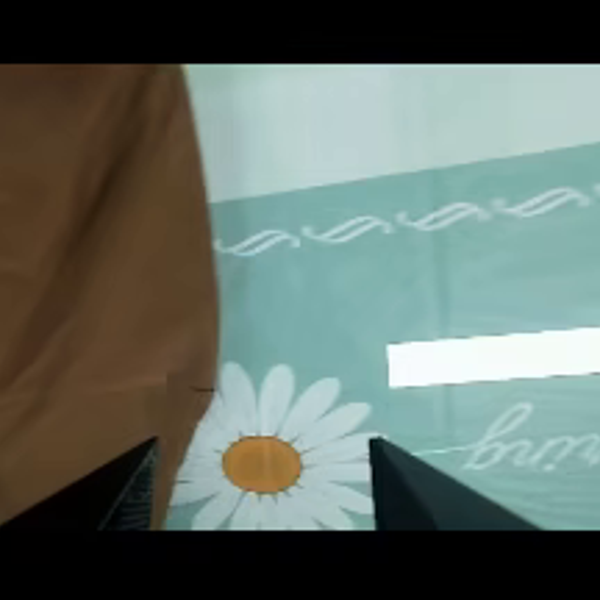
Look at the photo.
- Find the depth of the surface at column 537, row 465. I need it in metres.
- 0.341 m.
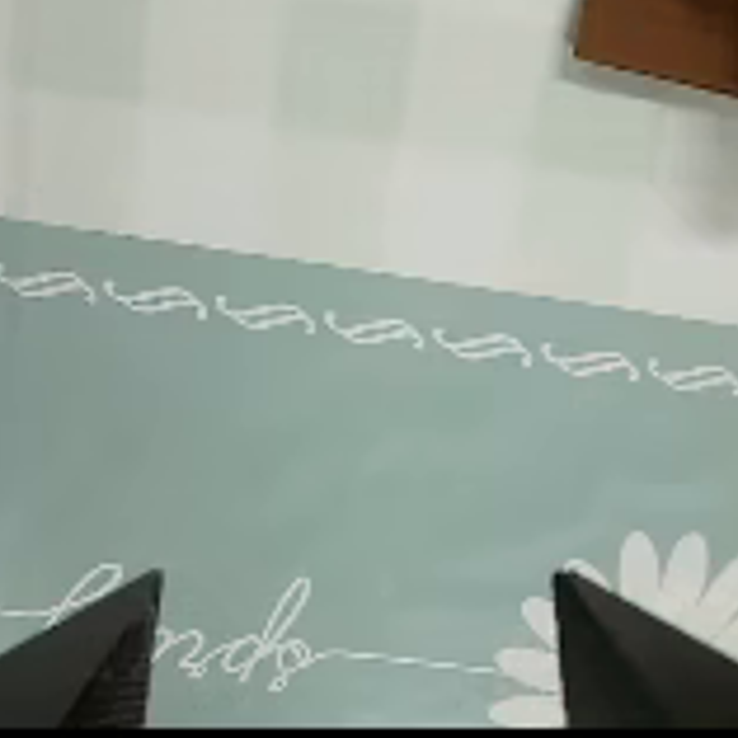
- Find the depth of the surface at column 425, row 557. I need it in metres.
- 0.376 m.
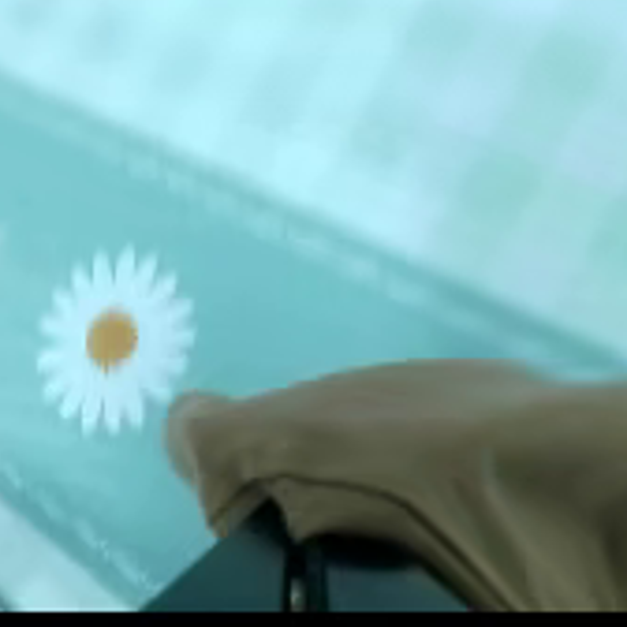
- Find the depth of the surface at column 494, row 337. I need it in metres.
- 0.452 m.
